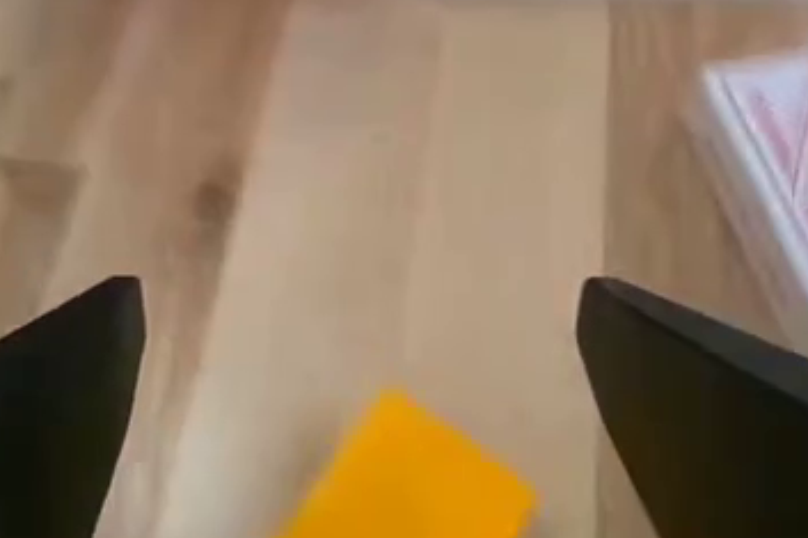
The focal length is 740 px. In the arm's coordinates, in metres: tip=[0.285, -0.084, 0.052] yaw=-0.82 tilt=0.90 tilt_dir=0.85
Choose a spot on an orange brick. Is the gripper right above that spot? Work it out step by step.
Orange brick: at (401, 500)
Spot straight below the gripper: (382, 416)
Offset right in the image ≈ 0.003 m
Offset up in the image ≈ -0.022 m
Image right, in the arm's axes = (cos(yaw), sin(yaw)) = (cos(-0.82), sin(-0.82)) = (0.682, -0.731)
Image up, in the arm's axes = (-sin(yaw), cos(yaw)) = (0.731, 0.682)
Move = offset right × image right + offset up × image up = 0.003 × (0.682, -0.731) + (-0.022) × (0.731, 0.682) = (-0.014, -0.017) m
New position = tip + move = (0.285, -0.084) + (-0.014, -0.017) = (0.271, -0.101) m
Distance to move = √((-0.014)² + (-0.017)²) = 0.022 m
Lined up (within 0.02 m)? 0.022 ≥ 0.02, so no
